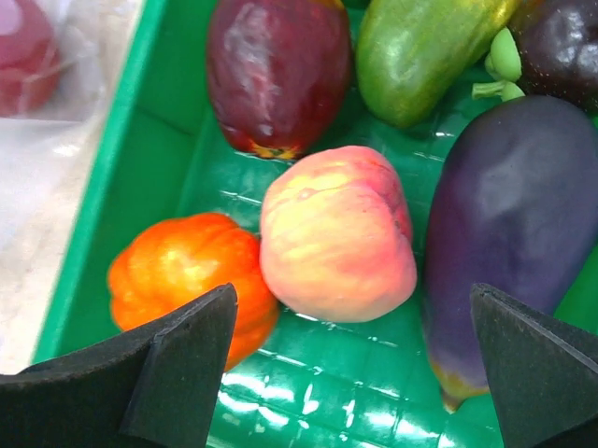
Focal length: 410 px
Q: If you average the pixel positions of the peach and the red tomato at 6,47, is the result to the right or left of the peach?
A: Left
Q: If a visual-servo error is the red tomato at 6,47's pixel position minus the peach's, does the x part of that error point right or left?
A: Left
